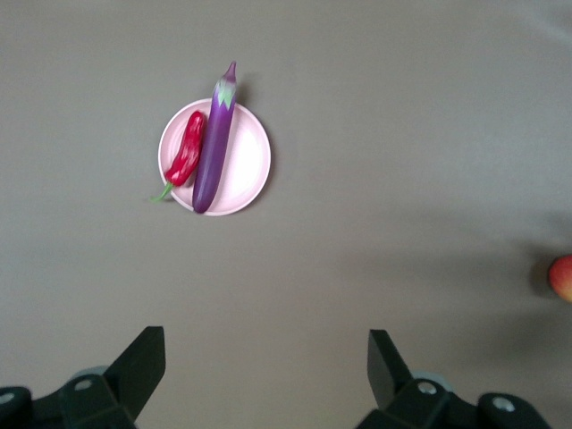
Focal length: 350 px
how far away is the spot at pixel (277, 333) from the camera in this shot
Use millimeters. 649 mm.
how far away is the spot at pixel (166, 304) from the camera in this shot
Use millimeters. 659 mm.
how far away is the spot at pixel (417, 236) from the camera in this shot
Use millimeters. 609 mm.
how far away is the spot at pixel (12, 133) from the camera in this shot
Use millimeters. 644 mm.
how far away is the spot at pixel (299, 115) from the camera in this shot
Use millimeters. 602 mm.
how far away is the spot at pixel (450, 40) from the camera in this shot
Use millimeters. 569 mm.
